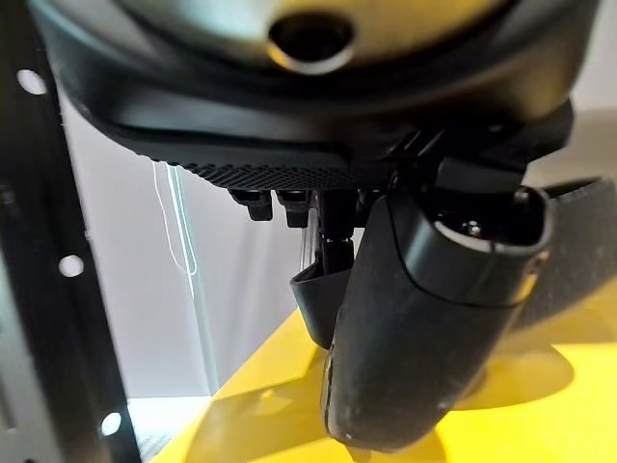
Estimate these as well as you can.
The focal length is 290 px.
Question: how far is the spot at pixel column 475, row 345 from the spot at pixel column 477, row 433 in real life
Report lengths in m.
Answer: About 0.079 metres

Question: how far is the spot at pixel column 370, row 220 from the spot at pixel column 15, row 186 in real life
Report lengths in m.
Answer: About 0.120 metres

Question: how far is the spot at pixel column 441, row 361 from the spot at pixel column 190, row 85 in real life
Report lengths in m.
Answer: About 0.074 metres

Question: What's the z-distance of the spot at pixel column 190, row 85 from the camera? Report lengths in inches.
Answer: About 1.9 inches

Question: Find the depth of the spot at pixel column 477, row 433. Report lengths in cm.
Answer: About 11.4 centimetres

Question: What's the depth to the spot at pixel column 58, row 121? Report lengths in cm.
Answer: About 11.2 centimetres

